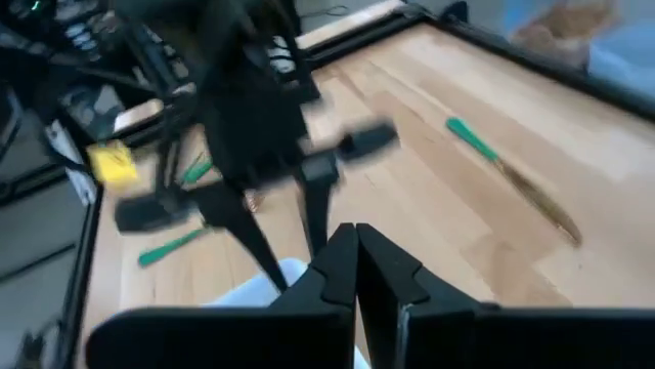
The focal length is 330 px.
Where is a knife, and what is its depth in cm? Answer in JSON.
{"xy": [528, 189], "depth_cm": 37.6}
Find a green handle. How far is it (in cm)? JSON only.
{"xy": [455, 124], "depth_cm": 47.4}
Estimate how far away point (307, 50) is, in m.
0.735
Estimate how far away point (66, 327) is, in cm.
40.0
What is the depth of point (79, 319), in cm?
41.3
